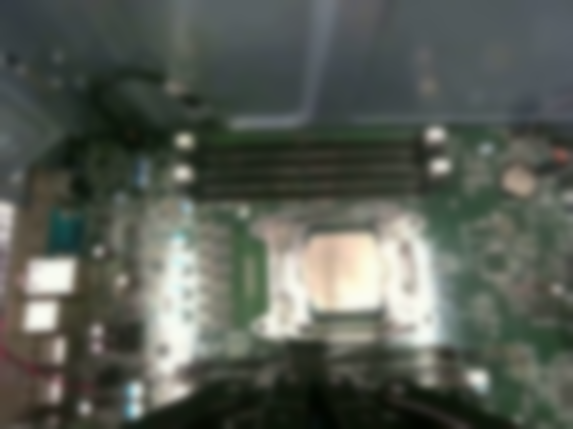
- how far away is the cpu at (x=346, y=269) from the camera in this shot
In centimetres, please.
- Close to 20.0 cm.
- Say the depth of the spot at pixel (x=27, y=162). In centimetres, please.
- It's 16.4 cm away.
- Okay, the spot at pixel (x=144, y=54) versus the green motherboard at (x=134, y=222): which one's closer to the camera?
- That would be the spot at pixel (x=144, y=54).
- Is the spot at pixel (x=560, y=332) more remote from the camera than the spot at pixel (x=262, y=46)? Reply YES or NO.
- YES
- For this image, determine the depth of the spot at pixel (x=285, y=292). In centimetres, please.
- The depth is 19.8 cm.
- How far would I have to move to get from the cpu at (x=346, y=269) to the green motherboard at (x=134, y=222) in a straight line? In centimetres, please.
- That's roughly 12.7 cm.
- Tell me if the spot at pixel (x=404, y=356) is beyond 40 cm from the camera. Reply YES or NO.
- NO
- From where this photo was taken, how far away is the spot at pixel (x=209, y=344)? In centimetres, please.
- It's 19.5 cm away.
